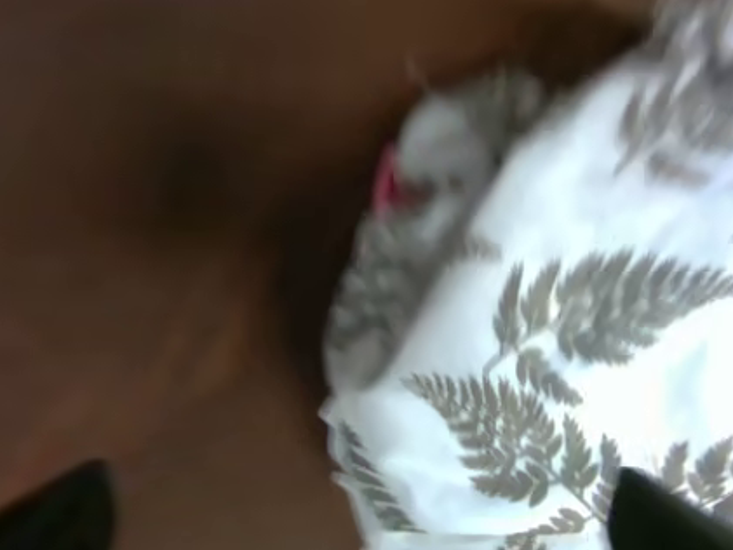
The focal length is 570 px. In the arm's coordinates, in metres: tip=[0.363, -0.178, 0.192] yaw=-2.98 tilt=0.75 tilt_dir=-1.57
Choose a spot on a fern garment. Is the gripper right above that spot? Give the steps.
Fern garment: at (599, 340)
Going straight down, the gripper lands at: (300, 494)
Error right in the image ≈ 0.101 m
Error up in the image ≈ 0.056 m
Image right, in the arm's axes = (cos(yaw), sin(yaw)) = (cos(-2.98), sin(-2.98)) = (-0.987, -0.161)
Image up, in the arm's axes = (-sin(yaw), cos(yaw)) = (0.161, -0.987)
Move = error right × image right + error up × image up = 0.101 × (-0.987, -0.161) + 0.056 × (0.161, -0.987) = (-0.091, -0.072) m
Goal = tip + move = (0.363, -0.178) + (-0.091, -0.072) = (0.272, -0.250) m
Distance to move = √((-0.091)² + (-0.072)²) = 0.116 m
Lined up (within 0.02 m)? 0.116 ≥ 0.02, so no
